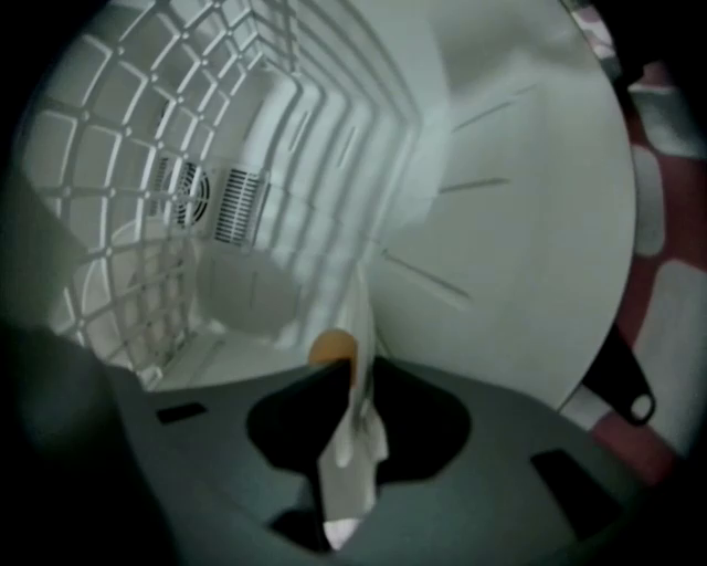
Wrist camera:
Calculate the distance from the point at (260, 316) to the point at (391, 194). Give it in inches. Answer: 8.6in
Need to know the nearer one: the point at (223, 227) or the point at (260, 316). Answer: the point at (223, 227)
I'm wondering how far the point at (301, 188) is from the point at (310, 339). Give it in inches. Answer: 7.4in
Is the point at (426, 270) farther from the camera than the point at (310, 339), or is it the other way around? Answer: the point at (310, 339)
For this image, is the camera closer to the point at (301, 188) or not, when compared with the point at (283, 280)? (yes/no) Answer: yes
